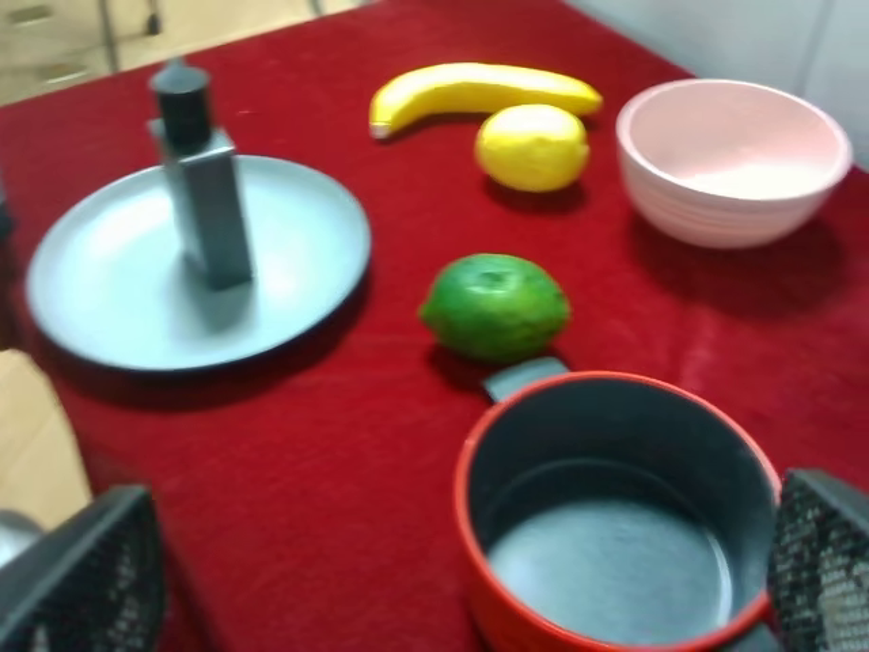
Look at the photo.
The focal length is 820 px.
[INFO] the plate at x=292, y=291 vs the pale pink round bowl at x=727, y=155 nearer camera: the plate
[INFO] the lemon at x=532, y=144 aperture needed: 8.6 cm
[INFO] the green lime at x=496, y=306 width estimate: 7.8 cm
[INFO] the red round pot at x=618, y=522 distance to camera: 42.5 cm
